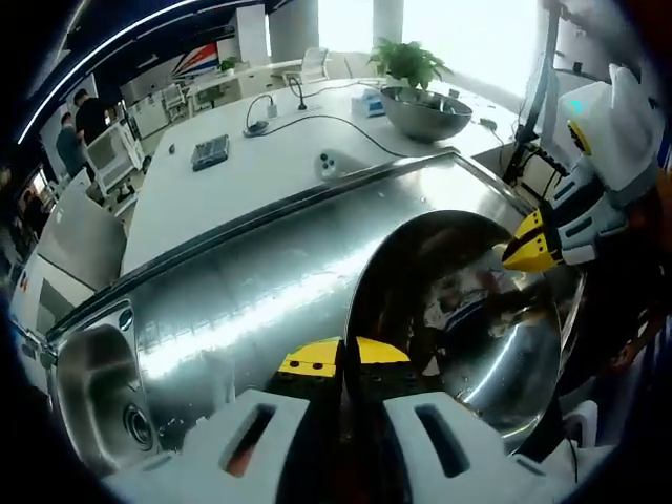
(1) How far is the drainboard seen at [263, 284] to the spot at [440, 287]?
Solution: The distance is about 18.7 centimeters.
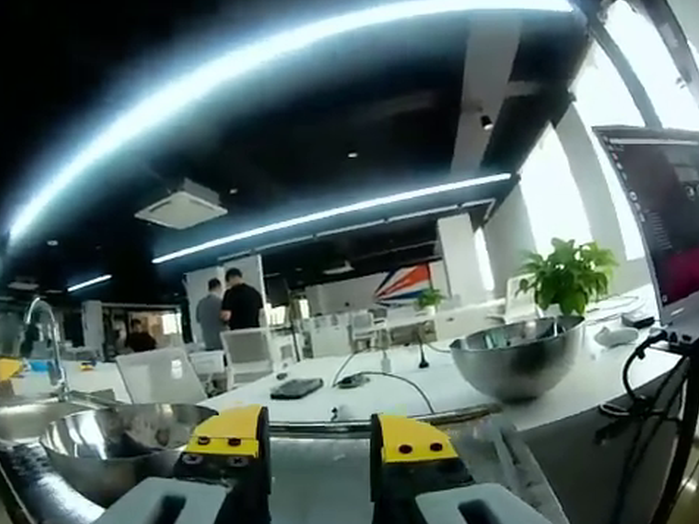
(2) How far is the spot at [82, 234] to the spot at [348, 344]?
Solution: The distance is about 511.6 centimeters.
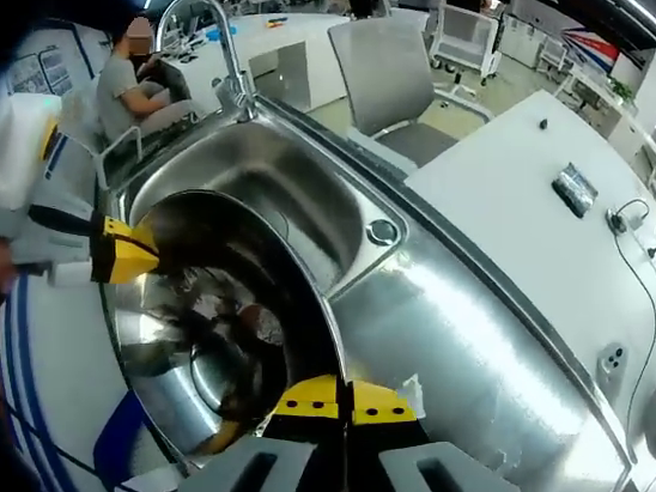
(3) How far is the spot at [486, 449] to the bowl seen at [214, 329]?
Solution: The distance is about 29.4 centimeters.
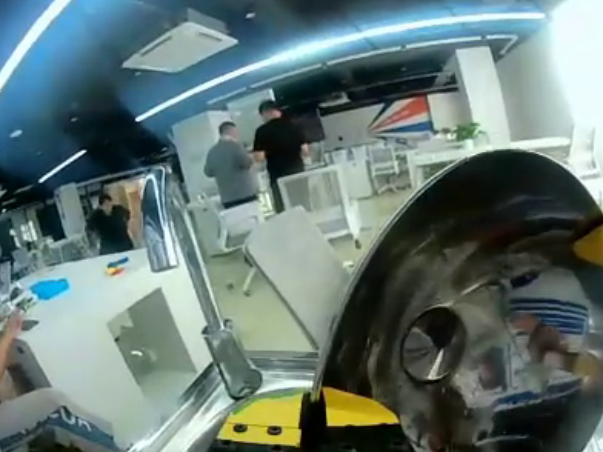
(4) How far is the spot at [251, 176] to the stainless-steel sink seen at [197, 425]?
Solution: The distance is about 299.6 centimeters.
